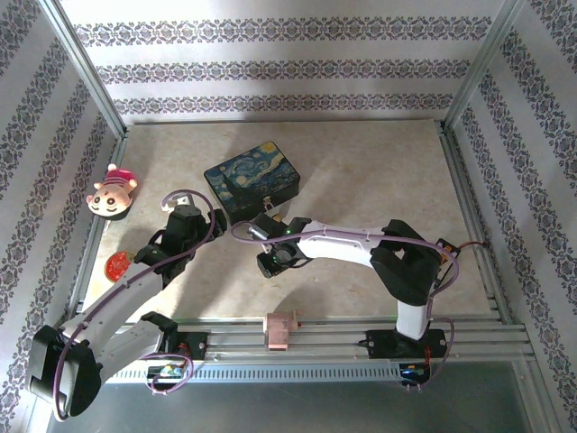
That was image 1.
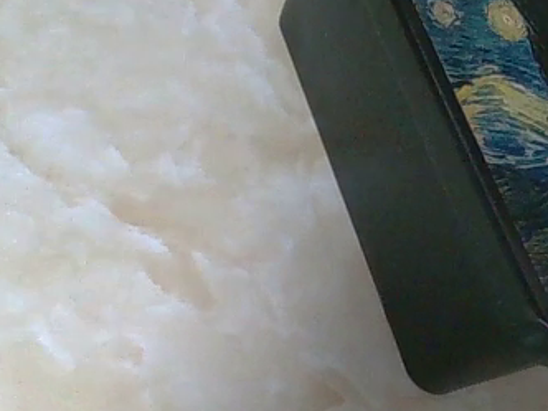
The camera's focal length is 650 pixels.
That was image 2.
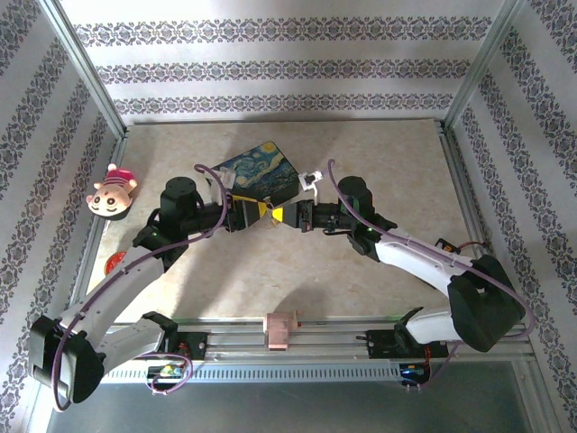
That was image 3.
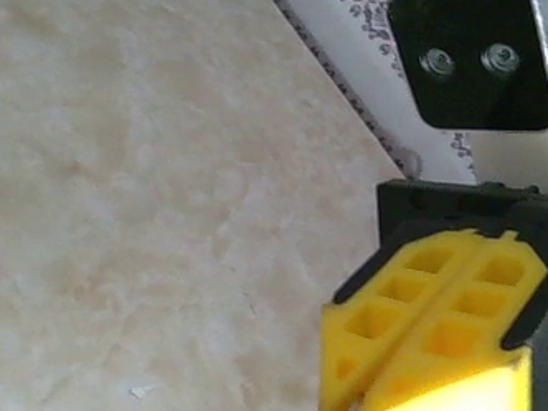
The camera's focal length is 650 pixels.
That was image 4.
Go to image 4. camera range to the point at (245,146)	570 mm.
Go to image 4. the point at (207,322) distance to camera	433 mm.
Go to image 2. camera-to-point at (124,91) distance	252 mm.
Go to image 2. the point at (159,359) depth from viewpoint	215 mm.
